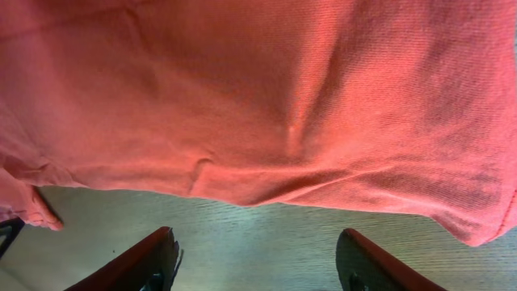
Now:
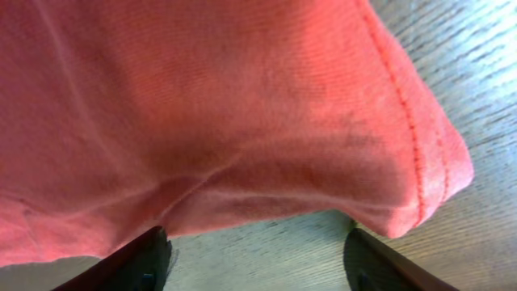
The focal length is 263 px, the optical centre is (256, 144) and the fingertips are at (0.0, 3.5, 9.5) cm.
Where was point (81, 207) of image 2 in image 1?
[253, 168]
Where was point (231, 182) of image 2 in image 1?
[374, 181]
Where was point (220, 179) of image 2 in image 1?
[366, 178]
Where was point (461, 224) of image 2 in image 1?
[506, 253]
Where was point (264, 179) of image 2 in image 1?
[401, 185]
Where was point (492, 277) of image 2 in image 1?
out of view
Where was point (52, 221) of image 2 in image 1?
[219, 171]
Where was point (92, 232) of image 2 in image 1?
[245, 186]
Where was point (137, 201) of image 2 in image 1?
[297, 176]
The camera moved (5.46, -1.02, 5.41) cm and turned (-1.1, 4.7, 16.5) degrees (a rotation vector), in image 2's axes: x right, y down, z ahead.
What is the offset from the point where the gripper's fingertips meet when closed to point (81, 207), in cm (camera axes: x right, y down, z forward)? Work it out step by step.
Same point in image 1: (253, 168)
Lens distortion: small
Corrected for the turn = (253, 168) rotated by (1.1, -4.7, -16.5) degrees = (238, 166)
Disparity in x = 238 - 81 = 157 px
Pixels from centre = 238 - 256 = -18 px
Depth = (focal length * move right - pixels from centre * move ahead) / disparity = (263 * 5.46 - (-18) * 5.41) / 157 = (1435.98 - (-97.38)) / 157 = 1533.36 / 157 = 9.8 cm
Right of the camera = (x - centre x) * depth / focal length = (81 - 256) * 9.8 / 263 = -6.5 cm
Down from the camera = (y - centre y) * depth / focal length = (207 - 144) * 9.8 / 263 = 2.3 cm
Offset = (right, down, depth) - fingertips = (-6.5, 2.3, 9.8) - (0.0, 3.5, 9.5) = (-6.5, -1.2, 0.3) cm
Is that point where the fingertips would close? no
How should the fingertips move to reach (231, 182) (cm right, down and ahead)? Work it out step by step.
Same point in image 1: (374, 181)
Lens distortion: small
Corrected for the turn = (374, 181) rotated by (1.1, -4.7, -16.5) degrees = (354, 144)
Disparity in x = 354 - 231 = 123 px
Pixels from centre = 354 - 256 = 98 px
Depth = (focal length * move right - pixels from centre * move ahead) / disparity = (263 * 5.46 - 98 * 5.41) / 123 = (1435.98 - 530.18) / 123 = 905.8 / 123 = 7.4 cm
Right of the camera = (x - centre x) * depth / focal length = (231 - 256) * 7.4 / 263 = -0.7 cm
Down from the camera = (y - centre y) * depth / focal length = (182 - 144) * 7.4 / 263 = 1.1 cm
Offset = (right, down, depth) - fingertips = (-0.7, 1.1, 7.4) - (0.0, 3.5, 9.5) = (-0.7, -2.4, -2.1) cm
Is that point where the fingertips would close? no
